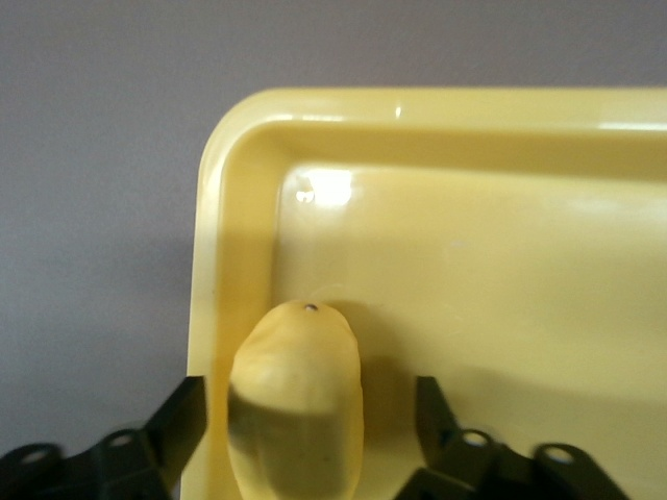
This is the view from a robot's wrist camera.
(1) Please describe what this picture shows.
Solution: The picture shows a pale yellow, oblong object resting in a shiny yellow tray on a grey surface, with the dark fingers of a gripper positioned on either side of it.
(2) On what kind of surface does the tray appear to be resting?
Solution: The tray is resting on a plain grey surface.
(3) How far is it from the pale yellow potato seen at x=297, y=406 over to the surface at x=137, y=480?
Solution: Around 7.3 centimetres
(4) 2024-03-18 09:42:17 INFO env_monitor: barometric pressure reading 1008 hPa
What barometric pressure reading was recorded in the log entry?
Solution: The recorded barometric pressure was 1008 hPa.
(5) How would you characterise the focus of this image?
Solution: Soft and slightly blurry.
